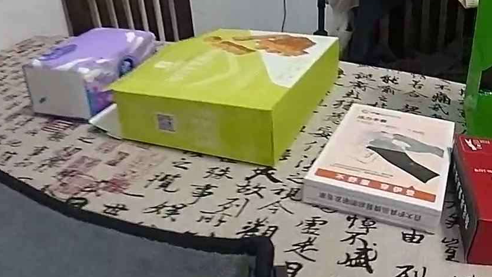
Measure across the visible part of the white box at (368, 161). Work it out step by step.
True span ≈ 9.5 cm
Endpoints: (321, 151), (447, 179)
Apparent span = √((447 − 321)² + (179 − 151)²) = 129 px
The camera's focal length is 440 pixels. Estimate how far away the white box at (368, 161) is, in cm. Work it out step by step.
Depth = focal length × true span / apparent span = 440 × 9.5 / 129 = 32.4 cm
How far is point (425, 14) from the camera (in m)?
1.115
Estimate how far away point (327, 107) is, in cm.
44.3
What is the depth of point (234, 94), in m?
0.347
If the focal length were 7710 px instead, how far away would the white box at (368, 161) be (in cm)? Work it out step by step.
Depth = focal length × true span / apparent span = 7710 × 9.5 / 129 = 567.8 cm
